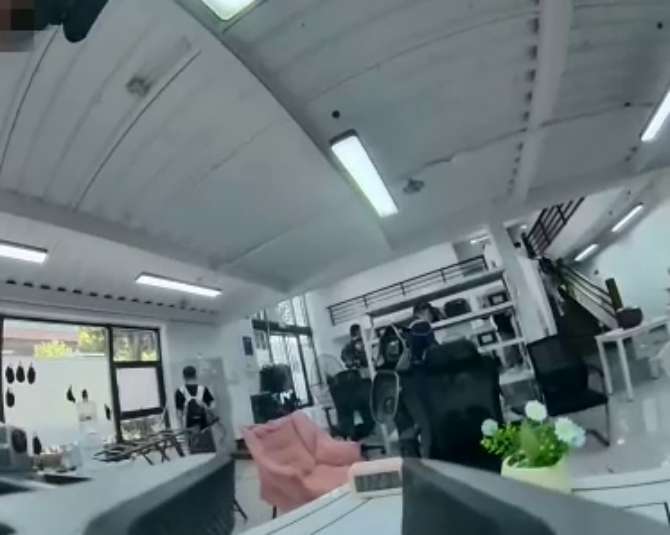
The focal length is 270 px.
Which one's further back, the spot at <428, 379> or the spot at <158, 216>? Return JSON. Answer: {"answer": "spot at <158, 216>"}
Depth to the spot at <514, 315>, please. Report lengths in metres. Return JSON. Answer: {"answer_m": 3.09}
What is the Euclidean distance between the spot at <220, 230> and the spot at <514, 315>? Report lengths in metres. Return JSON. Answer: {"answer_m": 3.67}
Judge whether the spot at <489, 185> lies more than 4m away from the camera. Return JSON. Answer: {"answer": false}
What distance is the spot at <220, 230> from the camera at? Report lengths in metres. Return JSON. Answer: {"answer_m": 2.93}
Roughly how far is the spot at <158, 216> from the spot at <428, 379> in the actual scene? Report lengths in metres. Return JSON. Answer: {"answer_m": 2.75}
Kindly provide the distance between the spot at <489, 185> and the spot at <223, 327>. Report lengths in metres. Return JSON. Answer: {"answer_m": 4.86}
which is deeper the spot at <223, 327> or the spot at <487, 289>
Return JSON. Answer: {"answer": "spot at <223, 327>"}
